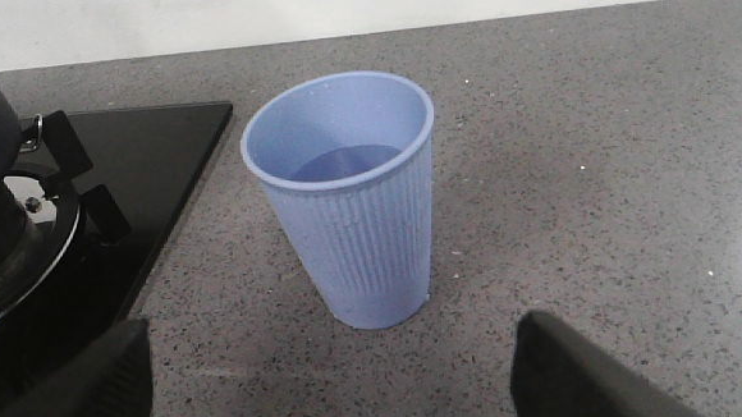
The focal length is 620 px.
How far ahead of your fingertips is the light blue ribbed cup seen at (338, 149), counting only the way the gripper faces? Looks like 0.20 metres.
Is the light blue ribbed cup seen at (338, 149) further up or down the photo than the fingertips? The light blue ribbed cup seen at (338, 149) is further up in the photo.
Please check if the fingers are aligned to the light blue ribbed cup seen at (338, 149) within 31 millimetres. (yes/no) yes
